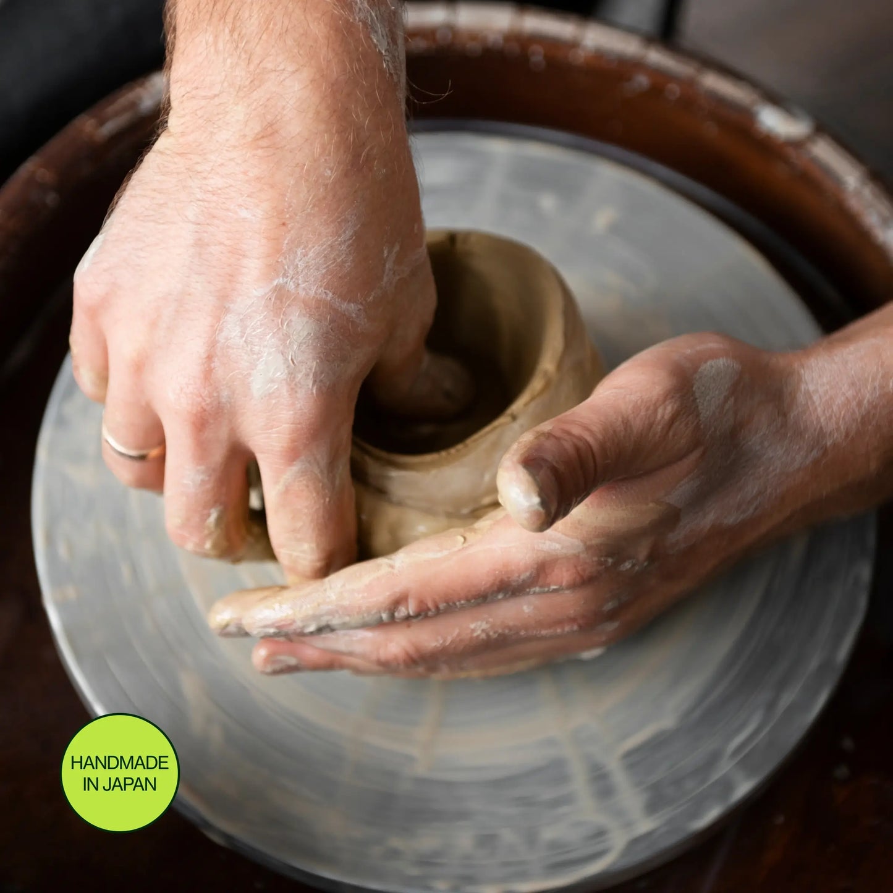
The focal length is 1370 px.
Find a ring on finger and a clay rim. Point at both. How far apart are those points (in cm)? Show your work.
Ring on finger: pixel (130, 451), depth ≈ 44.7 cm
Clay rim: pixel (528, 390), depth ≈ 45.5 cm
Gap in the image plane ≈ 13.2 cm
Depth gap = 45.5 − 44.7 = 0.8 cm
Total distance = √(gap in the image plane² + depth gap²) = √(13.2² + 0.8²) = 13.2 cm
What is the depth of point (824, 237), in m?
0.577
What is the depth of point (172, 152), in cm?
42.1
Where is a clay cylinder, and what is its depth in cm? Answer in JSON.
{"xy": [507, 403], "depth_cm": 50.9}
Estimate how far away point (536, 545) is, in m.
0.415
